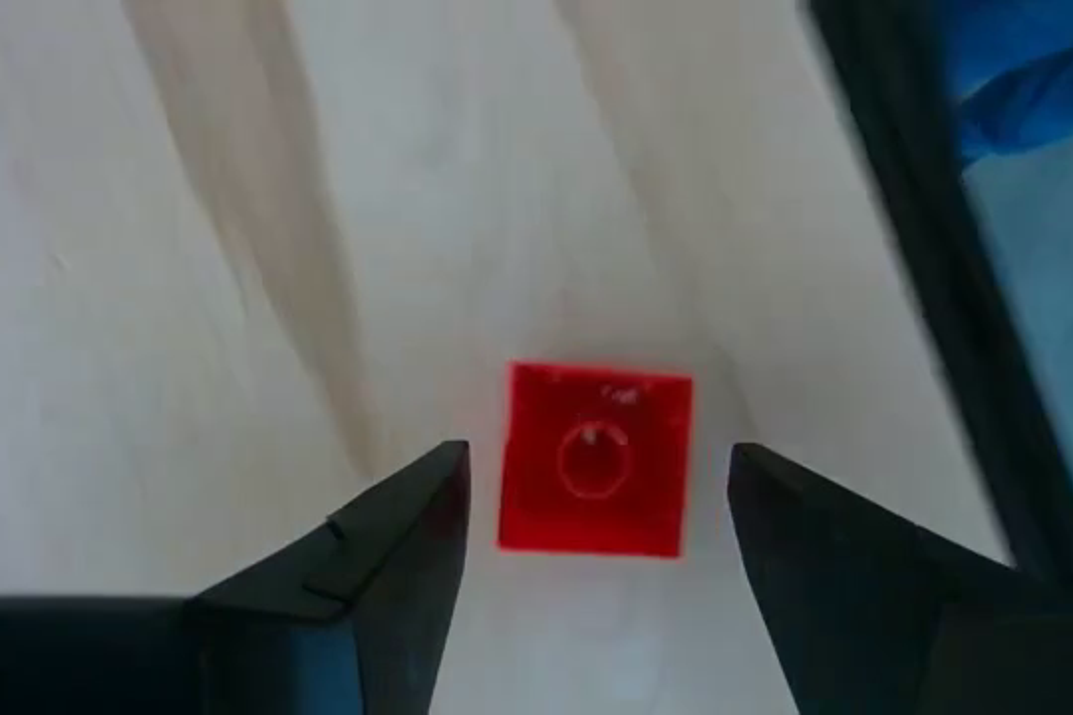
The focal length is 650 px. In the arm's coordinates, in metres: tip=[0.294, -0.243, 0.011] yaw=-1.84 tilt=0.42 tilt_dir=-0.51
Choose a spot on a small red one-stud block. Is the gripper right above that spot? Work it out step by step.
Small red one-stud block: at (595, 457)
Where the gripper would land: (608, 474)
Offset right in the picture ≈ -0.003 m
Offset up in the picture ≈ 0.002 m
Picture right, in the arm's axes = (cos(yaw), sin(yaw)) = (cos(-1.84), sin(-1.84)) = (-0.266, -0.964)
Picture up, in the arm's axes = (-sin(yaw), cos(yaw)) = (0.964, -0.266)
Move = offset right · picture right + offset up · picture up = -0.003 · (-0.266, -0.964) + 0.002 · (0.964, -0.266) = (0.003, 0.002) m
Target = tip + move = (0.294, -0.243) + (0.003, 0.002) = (0.297, -0.241) m
Distance to move = √(0.003² + 0.002²) = 0.004 m
Lined up (within 0.02 m)? 0.004 < 0.02, so yes
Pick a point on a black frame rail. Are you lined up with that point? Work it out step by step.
Black frame rail: at (926, 237)
Where the gripper would land: (608, 474)
Offset right in the picture ≈ 0.077 m
Offset up in the picture ≈ 0.049 m
Picture right, in the arm's axes = (cos(yaw), sin(yaw)) = (cos(-1.84), sin(-1.84)) = (-0.266, -0.964)
Picture up, in the arm's axes = (-sin(yaw), cos(yaw)) = (0.964, -0.266)
Move = offset right · picture right + offset up · picture up = 0.077 · (-0.266, -0.964) + 0.049 · (0.964, -0.266) = (0.027, -0.087) m
Target = tip + move = (0.294, -0.243) + (0.027, -0.087) = (0.321, -0.330) m
Distance to move = √(0.027² + (-0.087)²) = 0.091 m
Lined up (within 0.02 m)? 0.091 ≥ 0.02, so no
